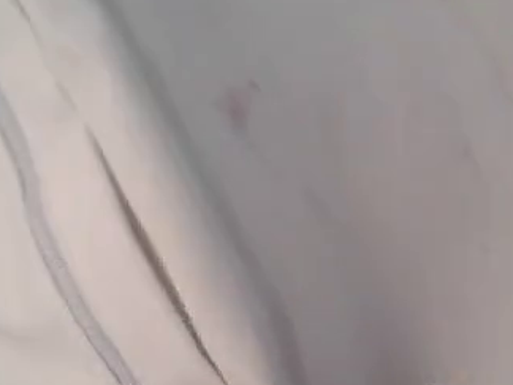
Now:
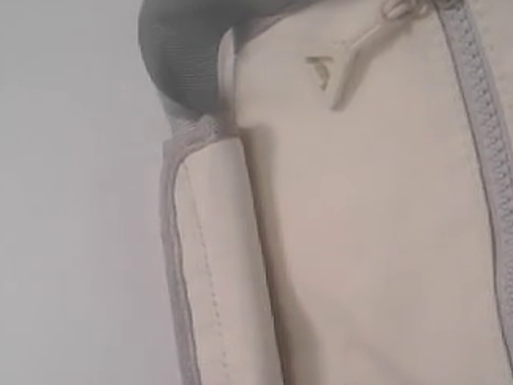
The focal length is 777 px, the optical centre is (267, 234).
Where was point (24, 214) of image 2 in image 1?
out of view
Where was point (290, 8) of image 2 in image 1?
out of view
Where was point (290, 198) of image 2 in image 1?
out of view
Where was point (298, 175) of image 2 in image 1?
out of view
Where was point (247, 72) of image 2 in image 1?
out of view
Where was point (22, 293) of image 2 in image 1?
out of view
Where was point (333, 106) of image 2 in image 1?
out of view
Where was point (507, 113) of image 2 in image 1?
out of view
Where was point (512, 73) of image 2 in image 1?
out of view
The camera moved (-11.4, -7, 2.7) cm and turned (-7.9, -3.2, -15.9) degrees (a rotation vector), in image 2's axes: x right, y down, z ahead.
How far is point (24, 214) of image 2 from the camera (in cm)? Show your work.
In image 1: out of view, so can't triangulate
Depth ≈ 28.8 cm
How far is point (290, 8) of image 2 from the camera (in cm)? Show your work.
In image 1: out of view, so can't triangulate
Depth ≈ 24.9 cm
